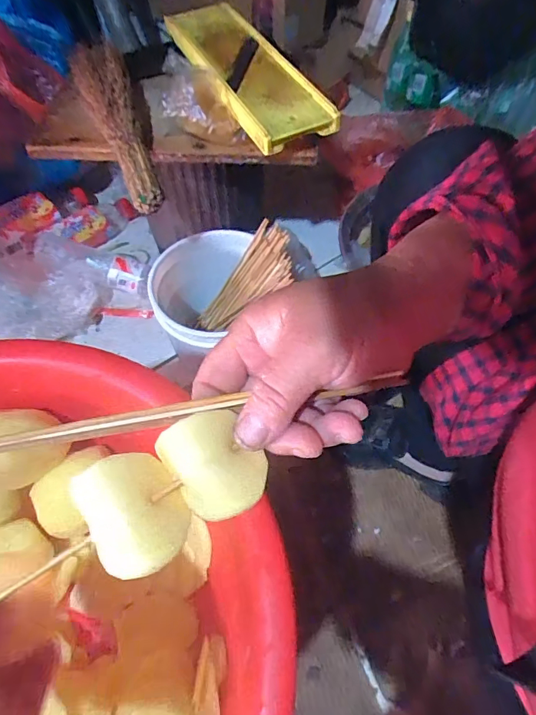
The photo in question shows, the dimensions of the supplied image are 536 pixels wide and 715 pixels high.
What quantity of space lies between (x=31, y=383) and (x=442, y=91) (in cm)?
93.0

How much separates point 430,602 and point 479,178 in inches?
20.09

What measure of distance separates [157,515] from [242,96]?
49.6cm

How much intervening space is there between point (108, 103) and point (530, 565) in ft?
1.96

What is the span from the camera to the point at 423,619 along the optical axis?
542 mm

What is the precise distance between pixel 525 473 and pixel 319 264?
62.8cm

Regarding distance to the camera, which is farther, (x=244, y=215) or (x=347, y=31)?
(x=347, y=31)

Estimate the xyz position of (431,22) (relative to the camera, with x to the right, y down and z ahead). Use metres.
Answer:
(0.287, -0.589, 0.787)

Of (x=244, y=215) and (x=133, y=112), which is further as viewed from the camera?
(x=244, y=215)

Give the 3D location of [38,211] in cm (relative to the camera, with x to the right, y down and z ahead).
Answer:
(-40.6, -25.8, 79.4)

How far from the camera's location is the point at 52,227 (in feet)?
2.63

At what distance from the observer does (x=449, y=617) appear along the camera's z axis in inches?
21.32

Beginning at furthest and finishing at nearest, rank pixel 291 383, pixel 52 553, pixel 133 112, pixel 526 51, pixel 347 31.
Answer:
pixel 347 31 > pixel 526 51 > pixel 133 112 > pixel 52 553 > pixel 291 383

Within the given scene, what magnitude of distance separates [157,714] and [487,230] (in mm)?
355

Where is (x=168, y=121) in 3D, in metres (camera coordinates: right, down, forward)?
(-0.119, -0.282, 0.535)

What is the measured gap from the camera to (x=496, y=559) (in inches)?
11.07

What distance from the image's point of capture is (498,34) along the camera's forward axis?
0.76m

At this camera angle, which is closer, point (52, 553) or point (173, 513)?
point (173, 513)

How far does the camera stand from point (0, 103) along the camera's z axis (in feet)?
2.13

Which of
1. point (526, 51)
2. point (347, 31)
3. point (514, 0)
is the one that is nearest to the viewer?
point (514, 0)

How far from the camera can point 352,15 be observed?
35.19 inches

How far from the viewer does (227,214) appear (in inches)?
30.65

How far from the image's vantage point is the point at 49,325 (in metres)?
0.72
